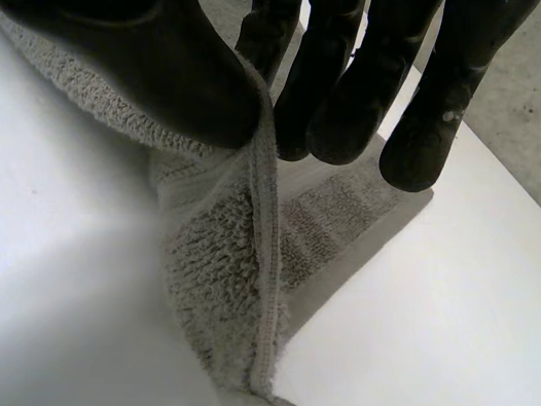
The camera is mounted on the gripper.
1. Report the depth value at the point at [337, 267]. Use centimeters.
The depth is 27.3 centimeters.
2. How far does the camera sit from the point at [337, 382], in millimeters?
The point at [337, 382] sits about 222 millimeters away.
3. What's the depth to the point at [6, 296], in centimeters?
16.5 centimeters, roughly.
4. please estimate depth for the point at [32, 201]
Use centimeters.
About 19.2 centimeters from the camera.
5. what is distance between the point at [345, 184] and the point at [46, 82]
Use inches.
I get 8.6 inches.
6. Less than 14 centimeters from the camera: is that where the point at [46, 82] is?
no
